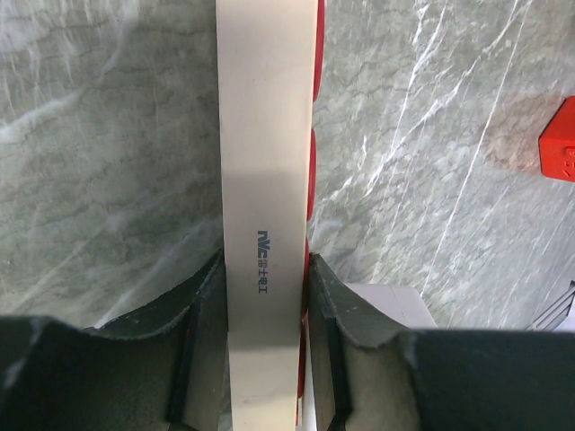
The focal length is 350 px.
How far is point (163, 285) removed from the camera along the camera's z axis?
0.155 meters

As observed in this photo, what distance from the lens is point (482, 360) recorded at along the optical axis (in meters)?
0.031

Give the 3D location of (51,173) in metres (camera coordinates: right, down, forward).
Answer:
(-0.079, -0.015, 0.118)

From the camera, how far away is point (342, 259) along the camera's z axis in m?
0.222

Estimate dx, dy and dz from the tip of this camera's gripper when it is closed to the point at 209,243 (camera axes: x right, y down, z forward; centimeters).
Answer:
(-2.9, -0.6, 1.3)

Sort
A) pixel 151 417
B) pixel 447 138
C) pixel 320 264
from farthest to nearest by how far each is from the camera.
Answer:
pixel 447 138
pixel 320 264
pixel 151 417

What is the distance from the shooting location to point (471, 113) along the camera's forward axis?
256 millimetres

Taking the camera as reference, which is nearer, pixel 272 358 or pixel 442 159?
pixel 272 358

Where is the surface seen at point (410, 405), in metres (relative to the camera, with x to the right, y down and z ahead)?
(0.013, 0.019, 0.035)

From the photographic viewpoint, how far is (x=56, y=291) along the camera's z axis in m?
0.130

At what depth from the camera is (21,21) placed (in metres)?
0.102

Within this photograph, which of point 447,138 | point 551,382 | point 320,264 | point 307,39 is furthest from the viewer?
point 447,138

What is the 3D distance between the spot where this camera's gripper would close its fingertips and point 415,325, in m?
0.067

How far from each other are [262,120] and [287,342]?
86 millimetres

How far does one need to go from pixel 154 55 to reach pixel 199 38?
0.061ft

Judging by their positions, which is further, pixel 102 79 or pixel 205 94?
pixel 205 94

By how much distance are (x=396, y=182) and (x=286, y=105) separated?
14.0 cm

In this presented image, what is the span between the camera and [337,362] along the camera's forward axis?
6.0 centimetres

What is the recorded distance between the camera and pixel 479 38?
23.2 centimetres

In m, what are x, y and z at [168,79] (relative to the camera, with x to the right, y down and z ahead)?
(-0.044, -0.051, 0.130)

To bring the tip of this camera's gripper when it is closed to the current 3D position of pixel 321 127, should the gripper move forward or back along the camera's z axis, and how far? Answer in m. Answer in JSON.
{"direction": "forward", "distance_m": 0.029}

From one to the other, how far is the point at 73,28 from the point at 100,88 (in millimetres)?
18

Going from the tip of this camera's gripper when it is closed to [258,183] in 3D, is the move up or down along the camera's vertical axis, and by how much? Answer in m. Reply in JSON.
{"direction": "up", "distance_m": 0.029}

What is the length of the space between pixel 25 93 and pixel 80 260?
2.36 inches

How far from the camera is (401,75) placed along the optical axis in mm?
201

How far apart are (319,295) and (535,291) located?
0.533 metres
